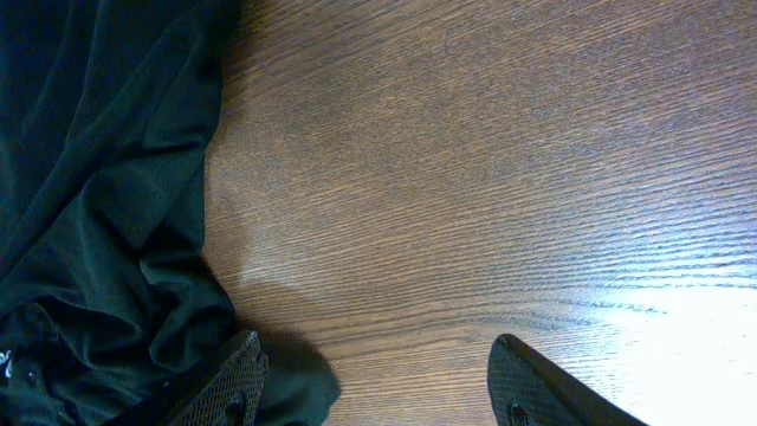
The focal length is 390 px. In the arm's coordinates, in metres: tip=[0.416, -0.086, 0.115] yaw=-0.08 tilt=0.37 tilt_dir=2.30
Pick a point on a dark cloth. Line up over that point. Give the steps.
Dark cloth: pixel (116, 309)
Going straight down, the gripper lands at: (437, 238)
Offset right in the picture ≈ -0.200 m
Offset up in the picture ≈ -0.055 m
Picture right, in the arm's axes = (cos(yaw), sin(yaw)) = (cos(-0.08), sin(-0.08)) = (0.997, -0.080)
Picture up, in the arm's axes = (-sin(yaw), cos(yaw)) = (0.080, 0.997)
Move = offset right × picture right + offset up × picture up = -0.200 × (0.997, -0.080) + (-0.055) × (0.080, 0.997) = (-0.204, -0.039) m
New position = tip + move = (0.416, -0.086) + (-0.204, -0.039) = (0.212, -0.125) m
Length of the move = √((-0.204)² + (-0.039)²) = 0.208 m
Lined up to begin with (within 0.02 m)? 0.208 ≥ 0.02, so no
